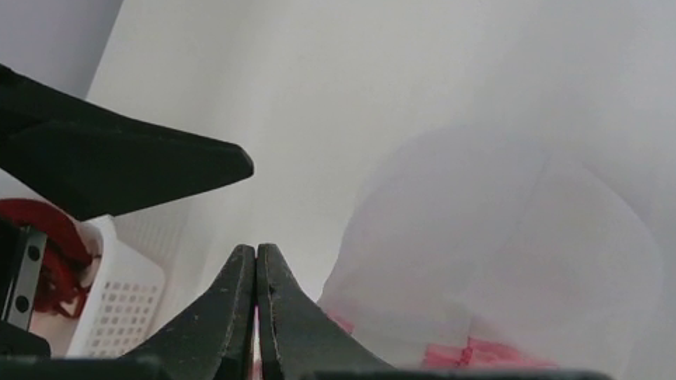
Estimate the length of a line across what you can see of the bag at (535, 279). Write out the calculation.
True size ≈ 19.6 cm
Opposite edges: (355, 212), (645, 320)
Apparent size = sqrt((645 - 355)^2 + (320 - 212)^2) = 309 px
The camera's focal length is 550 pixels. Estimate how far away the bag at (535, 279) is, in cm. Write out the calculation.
Distance from the camera = focal length * true size / apparent size = 550 * 19.6 / 309 = 34.9 cm
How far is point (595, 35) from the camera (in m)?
0.367
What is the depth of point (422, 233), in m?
0.386
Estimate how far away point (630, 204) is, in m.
0.325
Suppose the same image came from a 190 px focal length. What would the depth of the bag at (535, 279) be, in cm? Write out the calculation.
Distance from the camera = focal length * true size / apparent size = 190 * 19.6 / 309 = 12.1 cm
